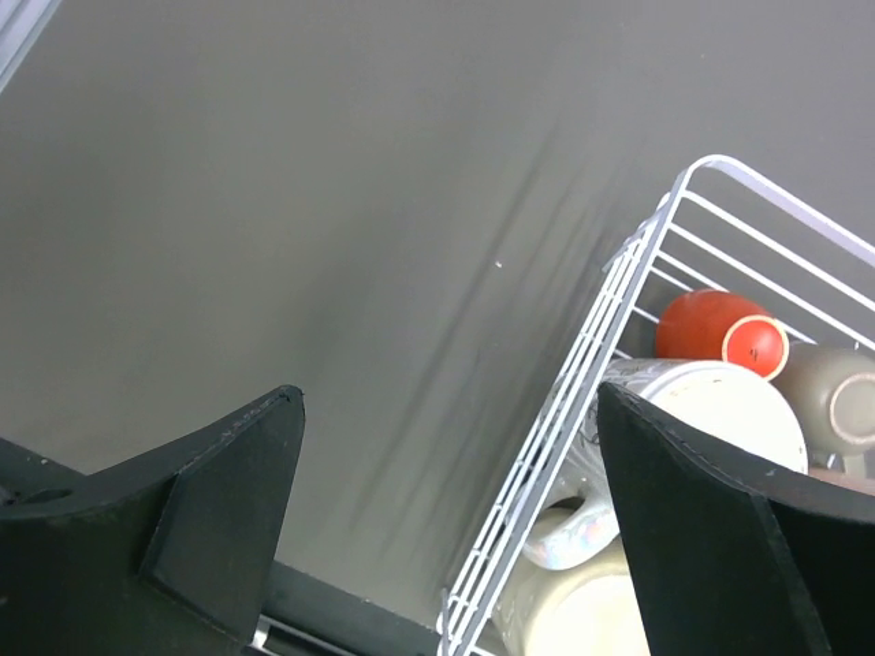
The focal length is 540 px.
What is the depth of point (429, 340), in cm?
34.1
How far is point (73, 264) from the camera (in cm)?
31.5
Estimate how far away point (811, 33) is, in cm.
40.4
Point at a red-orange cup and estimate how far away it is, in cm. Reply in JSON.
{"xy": [708, 324], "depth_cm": 30.3}
